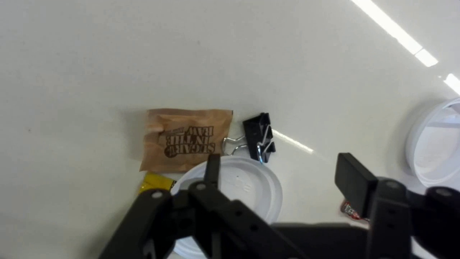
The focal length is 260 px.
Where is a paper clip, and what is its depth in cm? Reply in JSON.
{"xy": [253, 135], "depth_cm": 19.1}
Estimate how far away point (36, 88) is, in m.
0.15
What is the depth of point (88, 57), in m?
0.16
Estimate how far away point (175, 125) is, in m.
0.17
